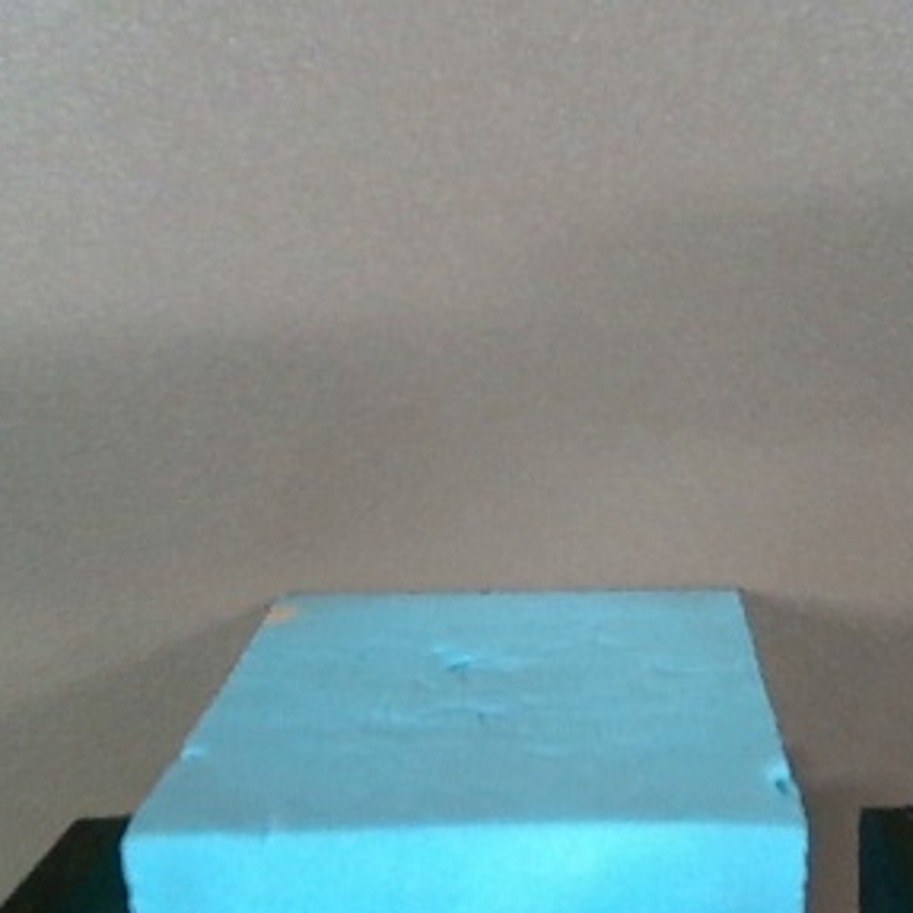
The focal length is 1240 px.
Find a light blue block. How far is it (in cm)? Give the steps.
Position in the image: (469, 854)
Edges: (125, 865), (803, 865)
Apparent size = 803 - 125 = 678 px
Real size: about 6.0 cm
Depth = focal length * real size / apparent size = 1240 * 6.0 / 678 = 11.0 cm
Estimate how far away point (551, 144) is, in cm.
15.5
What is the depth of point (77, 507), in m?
0.165
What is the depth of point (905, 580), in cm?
16.8
